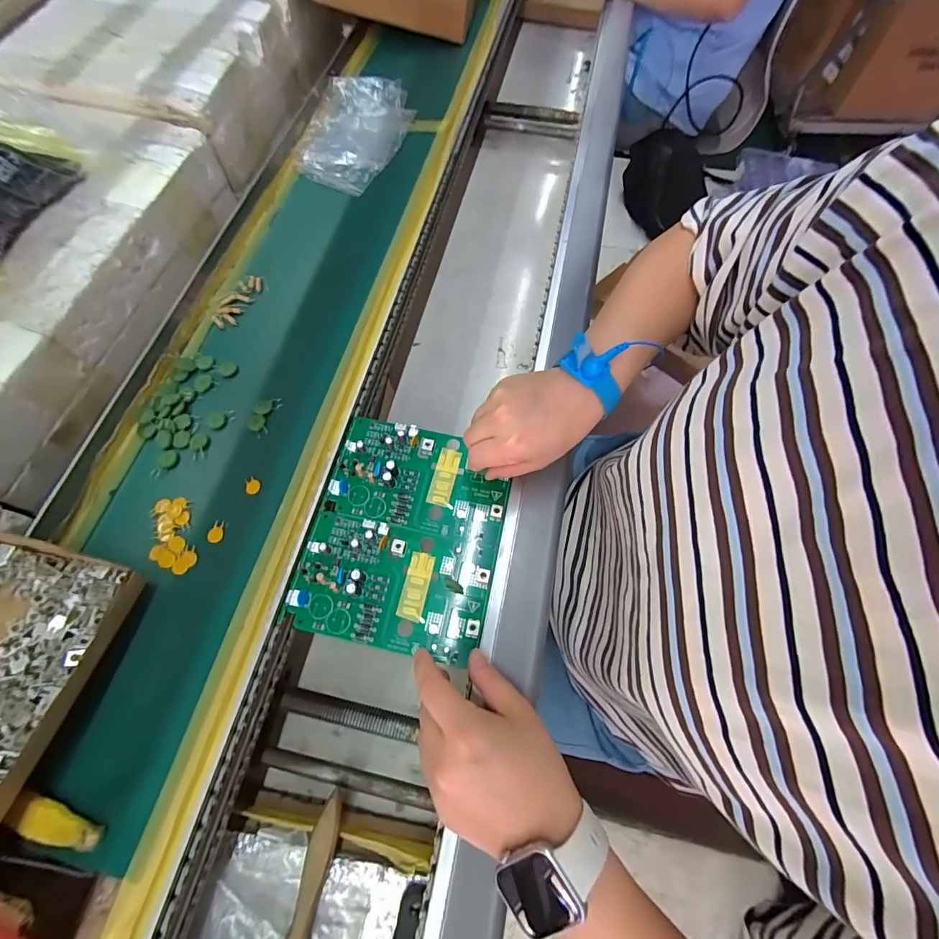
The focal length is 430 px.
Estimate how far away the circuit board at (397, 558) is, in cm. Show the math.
Endpoints: (427, 429), (374, 648)
True size ≈ 19.3 cm
Apparent size = sqrt((427 - 374)^2 + (648 - 429)^2) = 225 px
Distance = focal length * true size / apparent size = 430 * 19.3 / 225 = 36.9 cm
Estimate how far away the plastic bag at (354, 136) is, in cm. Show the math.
Endpoints: (382, 77), (328, 187)
True size ≈ 16.0 cm
Apparent size = sqrt((382 - 328)^2 + (187 - 77)^2) = 123 px
Distance = focal length * true size / apparent size = 430 * 16.0 / 123 = 55.9 cm
